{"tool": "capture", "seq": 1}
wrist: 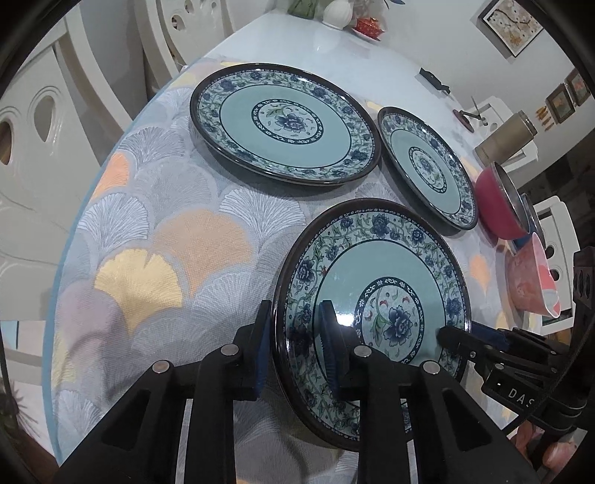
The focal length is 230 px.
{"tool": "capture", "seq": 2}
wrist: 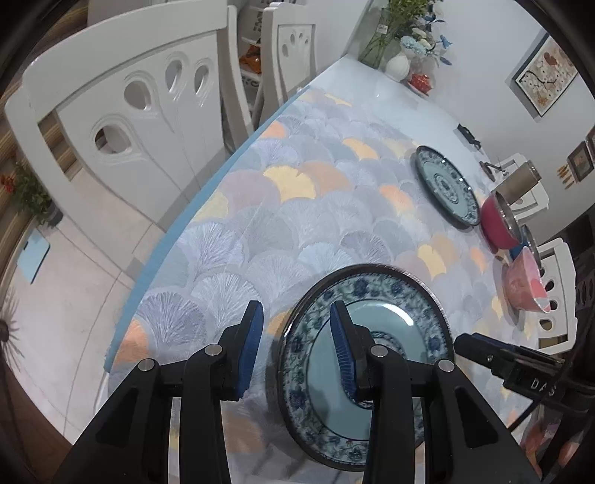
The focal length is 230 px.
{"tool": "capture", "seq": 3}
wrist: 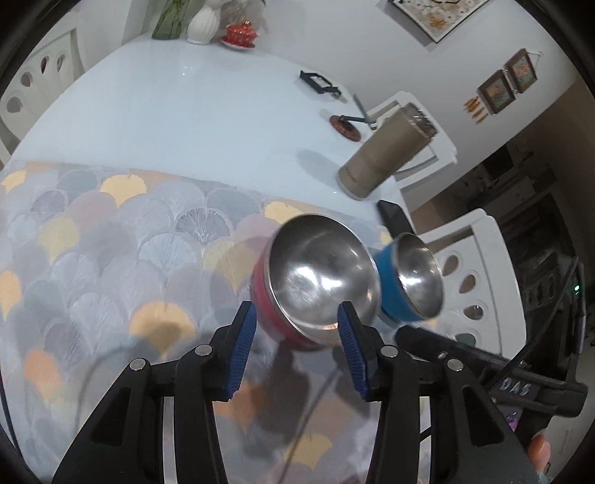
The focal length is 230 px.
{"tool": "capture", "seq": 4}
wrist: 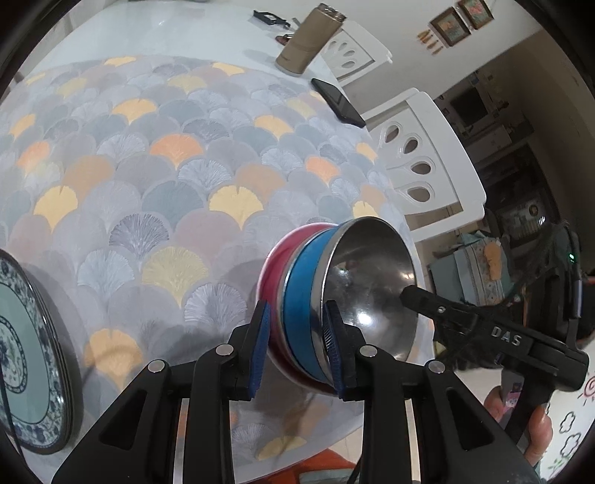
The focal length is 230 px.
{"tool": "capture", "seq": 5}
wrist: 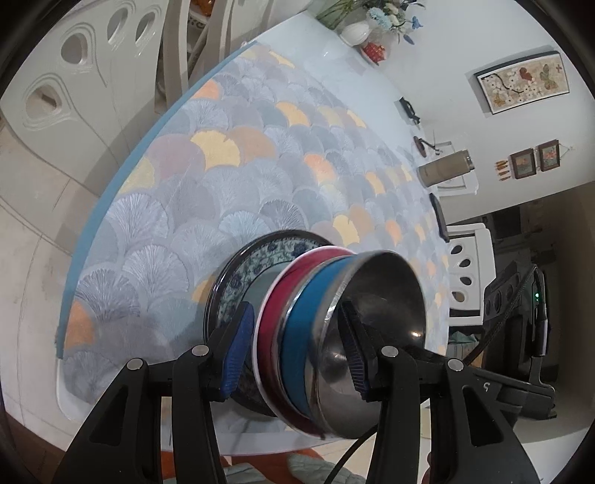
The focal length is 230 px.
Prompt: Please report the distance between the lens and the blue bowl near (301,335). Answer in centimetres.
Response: 10.0 centimeters

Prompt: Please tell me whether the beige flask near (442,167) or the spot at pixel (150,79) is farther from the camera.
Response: the beige flask near (442,167)

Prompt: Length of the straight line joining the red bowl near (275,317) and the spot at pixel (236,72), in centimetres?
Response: 30.5 centimeters

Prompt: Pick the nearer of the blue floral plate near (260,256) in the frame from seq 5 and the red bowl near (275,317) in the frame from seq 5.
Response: the red bowl

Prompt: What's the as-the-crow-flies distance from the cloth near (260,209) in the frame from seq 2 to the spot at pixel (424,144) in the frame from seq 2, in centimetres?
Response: 43.4 centimeters

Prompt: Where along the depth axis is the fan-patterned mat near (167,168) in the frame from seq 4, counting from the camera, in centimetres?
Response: 19.2 centimeters

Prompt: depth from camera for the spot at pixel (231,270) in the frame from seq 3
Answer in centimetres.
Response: 21.2 centimeters

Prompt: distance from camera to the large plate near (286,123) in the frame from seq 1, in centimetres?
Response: 18.1 centimeters

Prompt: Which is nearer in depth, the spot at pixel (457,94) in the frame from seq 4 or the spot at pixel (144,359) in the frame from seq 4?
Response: the spot at pixel (144,359) in the frame from seq 4

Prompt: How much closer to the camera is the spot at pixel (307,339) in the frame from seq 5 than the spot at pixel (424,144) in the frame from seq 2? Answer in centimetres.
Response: 32.0 centimeters

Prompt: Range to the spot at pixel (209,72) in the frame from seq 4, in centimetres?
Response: 25.9 centimeters

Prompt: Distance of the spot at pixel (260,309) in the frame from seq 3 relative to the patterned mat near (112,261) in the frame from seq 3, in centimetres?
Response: 14.9 centimeters

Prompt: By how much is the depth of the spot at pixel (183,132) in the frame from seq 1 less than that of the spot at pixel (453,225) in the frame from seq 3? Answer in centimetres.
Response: 28.3 centimeters

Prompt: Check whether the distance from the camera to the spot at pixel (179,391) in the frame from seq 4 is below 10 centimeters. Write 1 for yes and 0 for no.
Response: 1

